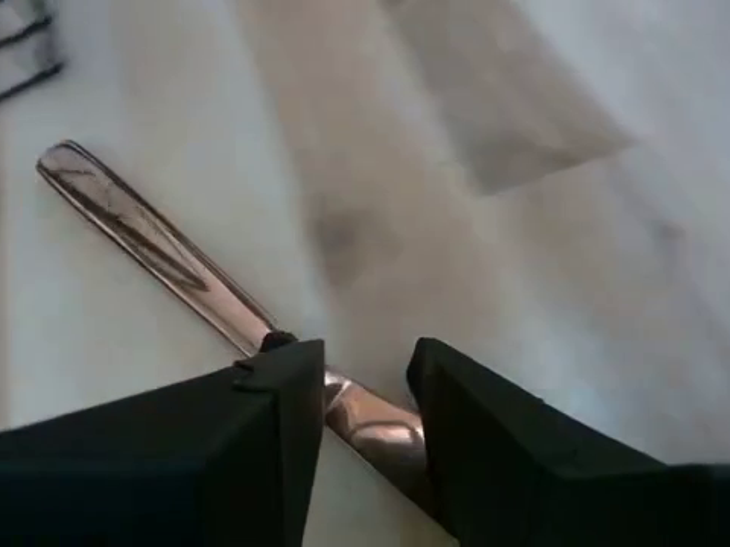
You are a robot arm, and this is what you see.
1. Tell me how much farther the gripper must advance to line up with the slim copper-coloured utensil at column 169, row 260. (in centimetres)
The slim copper-coloured utensil at column 169, row 260 is 2.1 centimetres ahead.
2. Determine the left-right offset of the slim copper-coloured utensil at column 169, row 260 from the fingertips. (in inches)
2.0 inches left, more or less.
